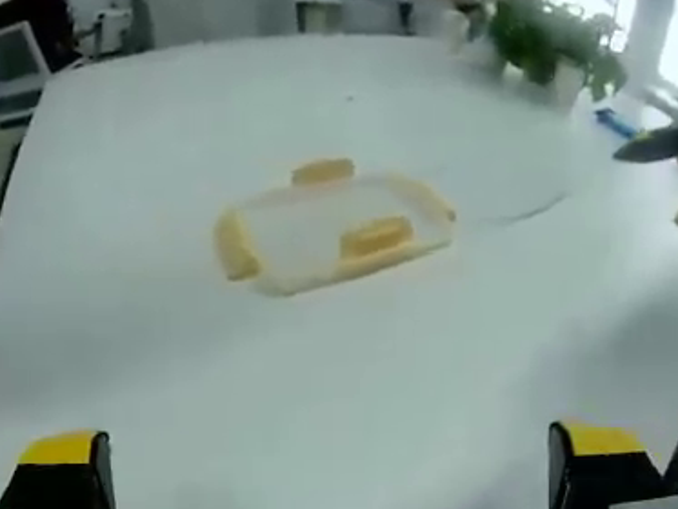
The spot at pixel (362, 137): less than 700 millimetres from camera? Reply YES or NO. YES
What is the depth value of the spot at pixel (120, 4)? 1986 millimetres
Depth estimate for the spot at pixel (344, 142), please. 461 millimetres
